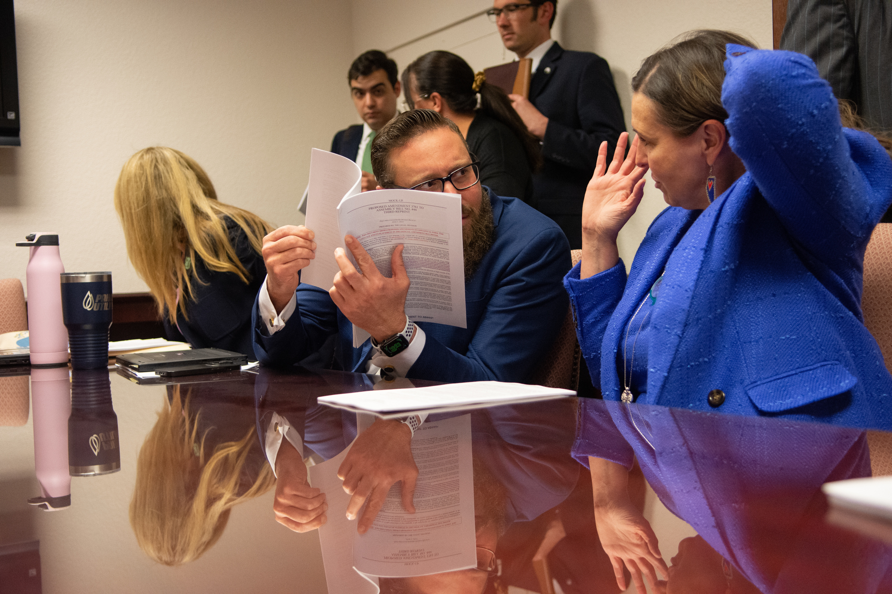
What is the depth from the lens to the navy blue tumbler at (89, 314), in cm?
146.3
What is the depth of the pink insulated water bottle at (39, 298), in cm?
148.2
